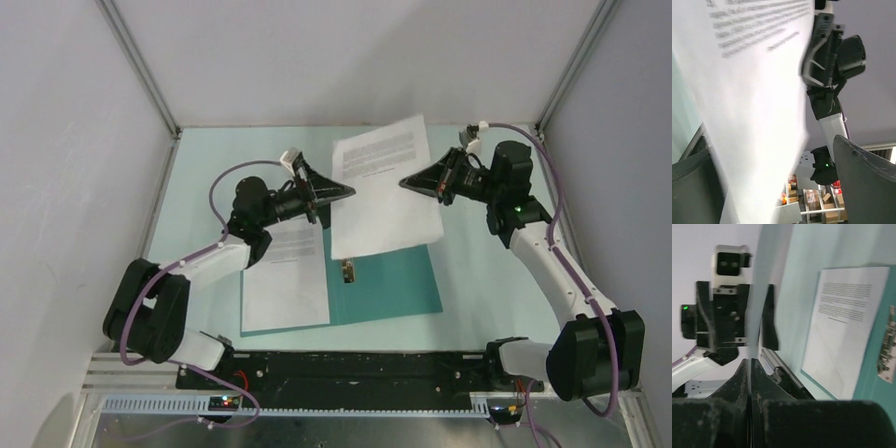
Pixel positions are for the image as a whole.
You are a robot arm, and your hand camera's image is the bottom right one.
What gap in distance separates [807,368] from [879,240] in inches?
14.07

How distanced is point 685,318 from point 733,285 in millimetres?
115

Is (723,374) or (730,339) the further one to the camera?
(723,374)

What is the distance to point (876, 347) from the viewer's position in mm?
412

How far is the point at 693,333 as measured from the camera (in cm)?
37.1

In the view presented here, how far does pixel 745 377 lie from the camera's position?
98 millimetres

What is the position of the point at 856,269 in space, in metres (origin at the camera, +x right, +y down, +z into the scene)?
(0.155, -0.146, 0.467)

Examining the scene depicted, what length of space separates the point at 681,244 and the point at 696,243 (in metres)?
0.05

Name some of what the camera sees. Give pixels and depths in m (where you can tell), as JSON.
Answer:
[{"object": "paper", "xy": [758, 294]}, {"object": "clip", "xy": [892, 343], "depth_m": 0.382}, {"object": "sheet", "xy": [842, 322], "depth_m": 0.498}]

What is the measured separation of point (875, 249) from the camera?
1.401ft

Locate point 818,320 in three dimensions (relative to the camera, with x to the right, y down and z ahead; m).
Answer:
(0.093, -0.043, 0.579)

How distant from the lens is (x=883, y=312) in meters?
0.40

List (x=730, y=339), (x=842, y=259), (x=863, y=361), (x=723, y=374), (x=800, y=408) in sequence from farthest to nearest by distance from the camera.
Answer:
(x=723, y=374) > (x=842, y=259) > (x=863, y=361) > (x=730, y=339) > (x=800, y=408)

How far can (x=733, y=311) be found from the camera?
31.6 centimetres

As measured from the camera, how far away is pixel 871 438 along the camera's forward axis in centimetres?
3.2

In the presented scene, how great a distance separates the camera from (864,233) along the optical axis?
1.484 ft

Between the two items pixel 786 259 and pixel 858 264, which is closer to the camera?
pixel 858 264
